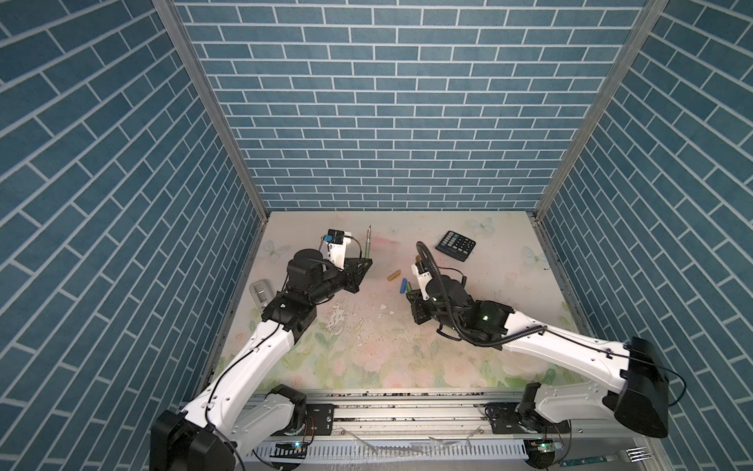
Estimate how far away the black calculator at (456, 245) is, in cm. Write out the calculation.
Physical span ≈ 12.1 cm
Endpoints: (441, 238), (470, 252)
Span in pixels = √((470 - 441)² + (252 - 238)²) = 32 px
Focal length ≈ 290 px
Distance = focal length × physical span / span in pixels = 290 × 12.1 / 32 = 109.7 cm
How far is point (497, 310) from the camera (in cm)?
55.8
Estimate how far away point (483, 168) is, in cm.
109.8
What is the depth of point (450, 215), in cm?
124.2
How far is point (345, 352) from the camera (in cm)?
86.9
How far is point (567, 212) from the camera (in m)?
1.088
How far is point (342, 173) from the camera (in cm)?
111.6
